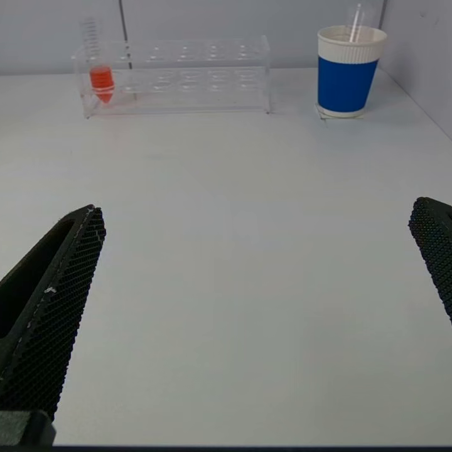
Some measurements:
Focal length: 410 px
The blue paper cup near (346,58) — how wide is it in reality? roughly 6cm
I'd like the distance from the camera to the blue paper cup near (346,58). roughly 45cm
